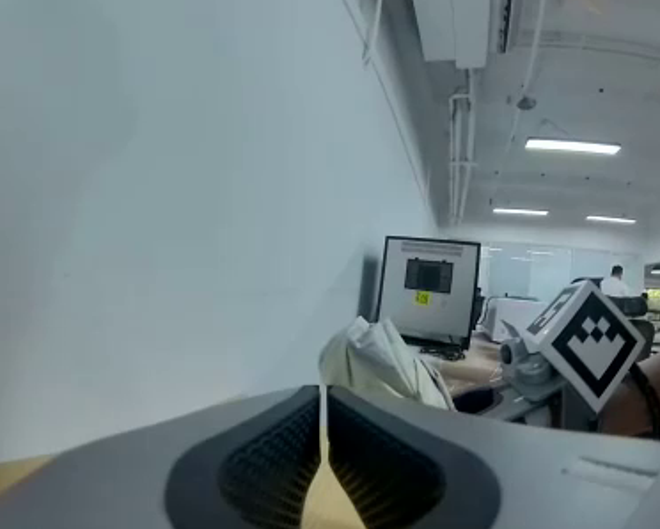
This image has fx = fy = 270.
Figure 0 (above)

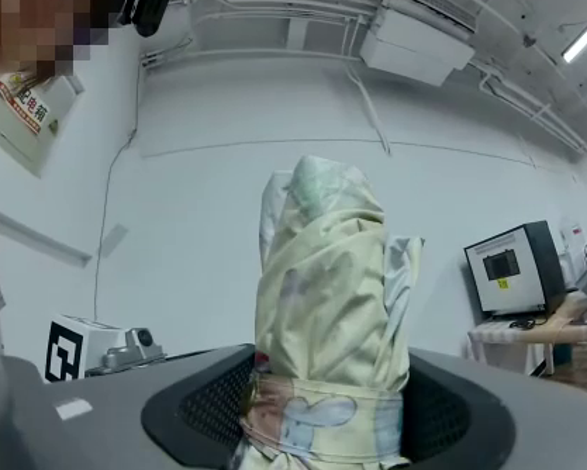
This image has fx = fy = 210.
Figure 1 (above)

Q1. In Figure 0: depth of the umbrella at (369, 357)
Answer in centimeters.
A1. 20.6

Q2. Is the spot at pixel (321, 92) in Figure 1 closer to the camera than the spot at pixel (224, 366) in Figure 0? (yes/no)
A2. No

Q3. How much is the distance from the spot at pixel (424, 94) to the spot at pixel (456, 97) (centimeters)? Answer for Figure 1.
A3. 66.0

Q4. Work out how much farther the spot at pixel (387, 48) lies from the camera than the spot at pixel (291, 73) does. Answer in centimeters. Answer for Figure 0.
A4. 84.4

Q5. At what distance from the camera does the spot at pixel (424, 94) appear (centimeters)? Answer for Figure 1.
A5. 179.4

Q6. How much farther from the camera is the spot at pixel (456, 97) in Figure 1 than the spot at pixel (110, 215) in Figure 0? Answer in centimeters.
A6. 161.7

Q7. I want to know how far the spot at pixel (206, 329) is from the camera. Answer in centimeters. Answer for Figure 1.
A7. 90.7

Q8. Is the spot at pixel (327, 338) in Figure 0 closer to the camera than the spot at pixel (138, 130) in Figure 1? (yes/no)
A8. Yes

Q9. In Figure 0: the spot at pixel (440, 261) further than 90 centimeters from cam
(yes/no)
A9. Yes

